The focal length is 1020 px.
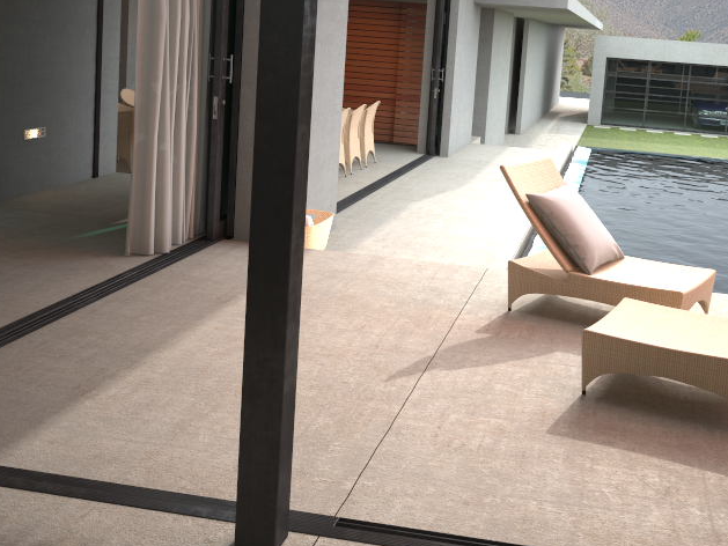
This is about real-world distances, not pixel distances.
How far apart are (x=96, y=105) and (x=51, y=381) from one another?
17.4 feet

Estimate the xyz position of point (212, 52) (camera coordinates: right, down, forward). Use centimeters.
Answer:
(-105, -152, 704)

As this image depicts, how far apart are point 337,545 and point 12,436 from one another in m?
1.40

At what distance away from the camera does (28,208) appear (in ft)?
25.8

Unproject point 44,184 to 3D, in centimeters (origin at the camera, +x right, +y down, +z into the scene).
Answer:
(-263, -74, 866)

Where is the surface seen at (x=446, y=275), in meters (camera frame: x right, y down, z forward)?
(0.53, 0.02, 6.59)

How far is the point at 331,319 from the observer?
5.50 m

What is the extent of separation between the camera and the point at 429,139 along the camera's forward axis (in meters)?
15.1

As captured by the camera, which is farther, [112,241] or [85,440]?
[112,241]

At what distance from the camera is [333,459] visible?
3795 millimetres

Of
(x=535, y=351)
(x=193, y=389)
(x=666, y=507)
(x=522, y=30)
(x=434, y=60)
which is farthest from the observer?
(x=522, y=30)

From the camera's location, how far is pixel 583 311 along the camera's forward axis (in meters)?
5.91

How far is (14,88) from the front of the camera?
8035mm

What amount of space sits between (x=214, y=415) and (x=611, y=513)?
1582 mm

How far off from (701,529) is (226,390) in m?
2.01

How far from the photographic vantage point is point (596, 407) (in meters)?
4.41

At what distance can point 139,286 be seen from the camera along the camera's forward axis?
5.96 meters

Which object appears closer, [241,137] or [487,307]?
[487,307]

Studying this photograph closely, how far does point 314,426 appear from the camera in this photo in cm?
409

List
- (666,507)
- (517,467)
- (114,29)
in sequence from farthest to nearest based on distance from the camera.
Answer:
(114,29)
(517,467)
(666,507)

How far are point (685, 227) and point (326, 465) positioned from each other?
25.4ft

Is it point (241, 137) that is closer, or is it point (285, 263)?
point (285, 263)

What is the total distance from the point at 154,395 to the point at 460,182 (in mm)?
8767
